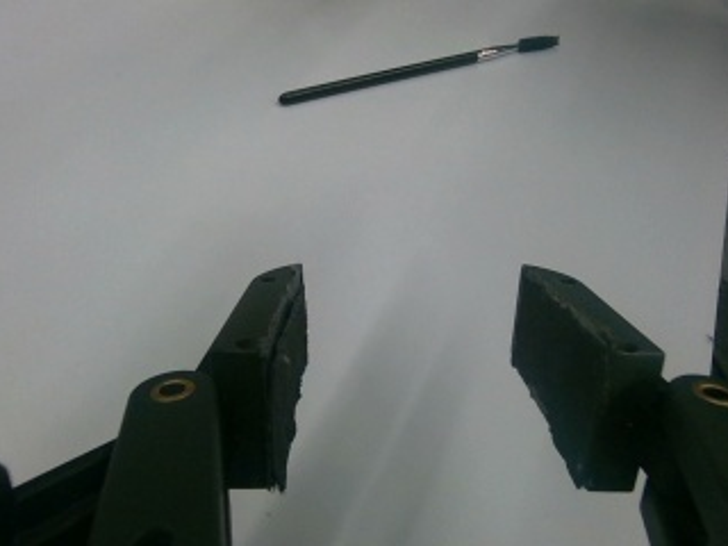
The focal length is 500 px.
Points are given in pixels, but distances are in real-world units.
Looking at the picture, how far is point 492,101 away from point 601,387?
8.59 inches

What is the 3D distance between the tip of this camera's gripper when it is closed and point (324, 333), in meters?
0.076

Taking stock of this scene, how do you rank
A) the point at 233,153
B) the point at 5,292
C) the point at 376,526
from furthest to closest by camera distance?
1. the point at 233,153
2. the point at 5,292
3. the point at 376,526

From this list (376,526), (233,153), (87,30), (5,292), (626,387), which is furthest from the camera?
(87,30)

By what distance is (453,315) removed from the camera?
0.191 m

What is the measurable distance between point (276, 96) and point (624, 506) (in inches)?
9.00

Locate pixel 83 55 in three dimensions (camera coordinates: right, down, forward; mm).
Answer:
(-146, -113, 257)

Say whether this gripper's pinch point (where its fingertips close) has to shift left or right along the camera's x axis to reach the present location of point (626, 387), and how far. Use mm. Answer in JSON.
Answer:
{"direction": "right", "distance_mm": 27}

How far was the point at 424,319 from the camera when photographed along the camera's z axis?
0.622ft

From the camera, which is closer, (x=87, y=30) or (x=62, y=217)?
(x=62, y=217)

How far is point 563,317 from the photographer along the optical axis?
84mm

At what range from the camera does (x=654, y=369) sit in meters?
0.070

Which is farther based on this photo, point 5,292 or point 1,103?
point 1,103

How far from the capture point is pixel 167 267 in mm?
194

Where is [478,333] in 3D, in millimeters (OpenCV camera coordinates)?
(44, 23, 188)

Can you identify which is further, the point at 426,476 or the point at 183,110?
the point at 183,110

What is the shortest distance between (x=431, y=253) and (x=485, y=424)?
72 millimetres

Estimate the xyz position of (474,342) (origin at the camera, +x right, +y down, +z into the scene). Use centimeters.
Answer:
(4.2, 2.6, 18.6)

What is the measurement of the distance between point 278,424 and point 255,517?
0.090m

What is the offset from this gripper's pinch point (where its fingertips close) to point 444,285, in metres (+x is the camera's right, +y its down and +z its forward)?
(0.022, -0.003, 0.085)

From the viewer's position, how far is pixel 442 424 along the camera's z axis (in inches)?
6.65

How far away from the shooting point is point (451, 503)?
6.13 inches

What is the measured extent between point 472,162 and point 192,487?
0.210 meters

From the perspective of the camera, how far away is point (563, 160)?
24.0cm

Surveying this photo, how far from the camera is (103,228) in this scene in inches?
7.95

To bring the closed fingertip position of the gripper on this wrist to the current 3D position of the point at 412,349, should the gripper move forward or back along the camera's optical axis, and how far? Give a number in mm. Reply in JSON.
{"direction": "forward", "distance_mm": 69}

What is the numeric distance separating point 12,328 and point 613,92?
0.305 meters
